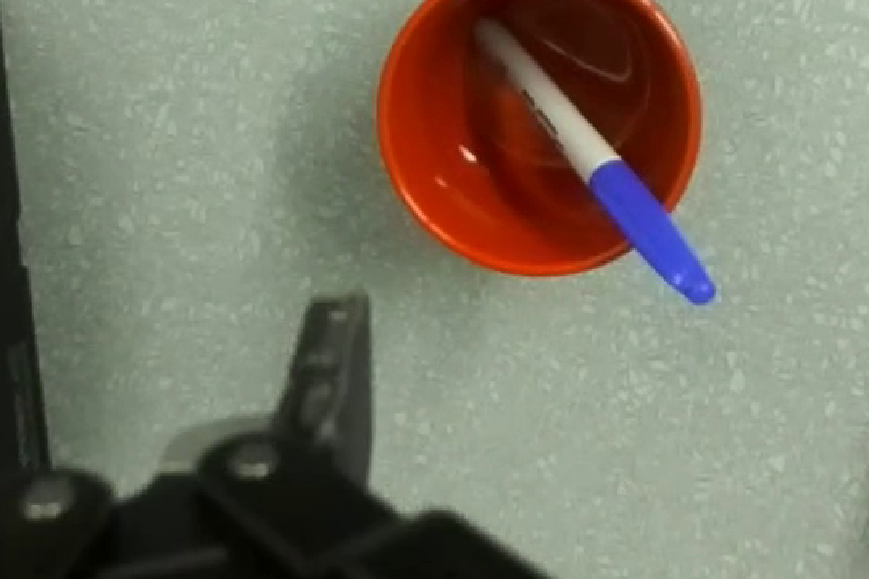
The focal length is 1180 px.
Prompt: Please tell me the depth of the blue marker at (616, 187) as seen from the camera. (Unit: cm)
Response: 30.9 centimeters

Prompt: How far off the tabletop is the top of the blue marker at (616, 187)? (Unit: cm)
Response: 11.5 centimeters

